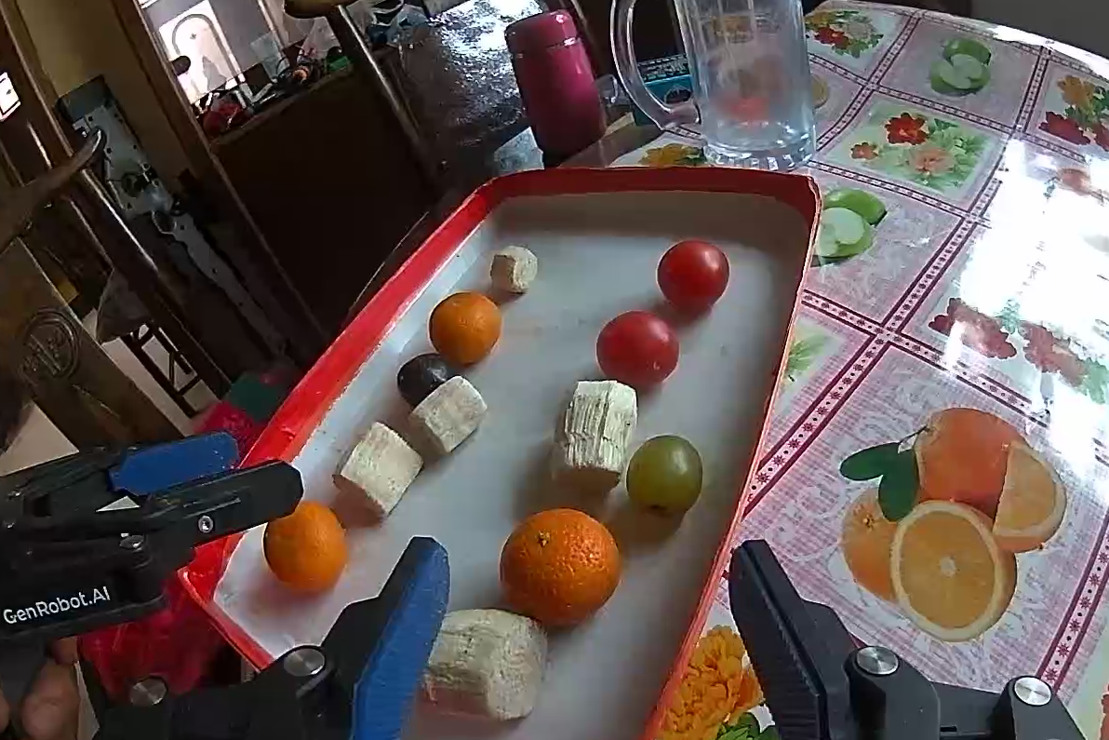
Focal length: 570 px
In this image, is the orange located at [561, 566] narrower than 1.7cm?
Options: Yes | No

No

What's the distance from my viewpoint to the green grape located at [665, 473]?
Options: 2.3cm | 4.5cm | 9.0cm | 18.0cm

18.0cm

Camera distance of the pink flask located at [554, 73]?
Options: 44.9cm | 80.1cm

44.9cm

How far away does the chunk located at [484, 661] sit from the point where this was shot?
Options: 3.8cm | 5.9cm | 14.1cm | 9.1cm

14.1cm

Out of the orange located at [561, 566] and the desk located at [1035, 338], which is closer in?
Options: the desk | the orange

the orange

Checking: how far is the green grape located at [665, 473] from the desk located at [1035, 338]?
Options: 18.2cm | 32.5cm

18.2cm

